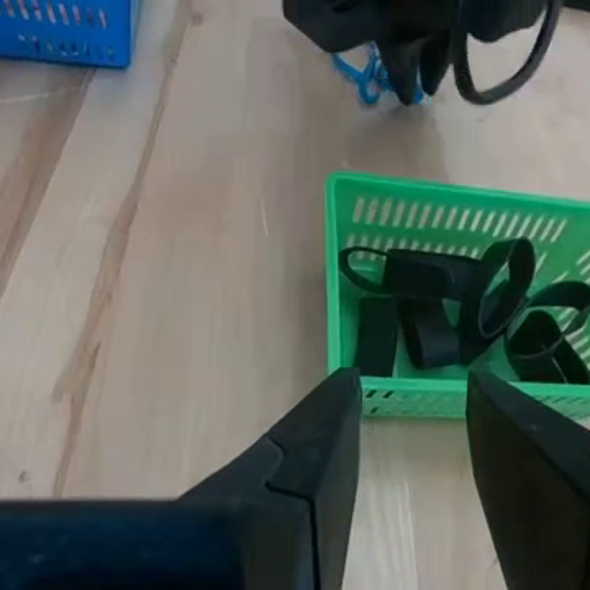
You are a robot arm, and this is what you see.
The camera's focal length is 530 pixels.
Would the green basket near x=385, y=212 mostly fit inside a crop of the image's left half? no
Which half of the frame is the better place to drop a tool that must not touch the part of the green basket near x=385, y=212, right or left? left
